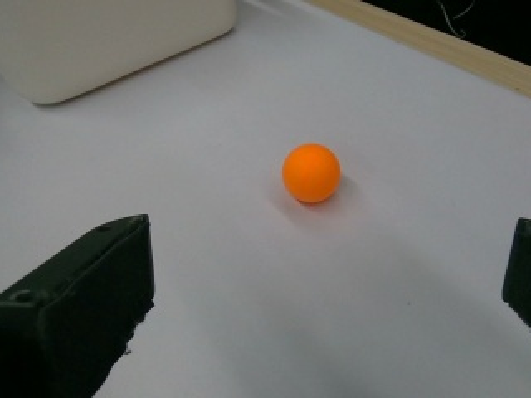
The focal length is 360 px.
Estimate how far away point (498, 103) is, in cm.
32.5
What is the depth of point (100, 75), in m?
0.342
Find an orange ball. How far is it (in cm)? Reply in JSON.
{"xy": [311, 166], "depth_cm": 23.1}
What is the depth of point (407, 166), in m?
0.278
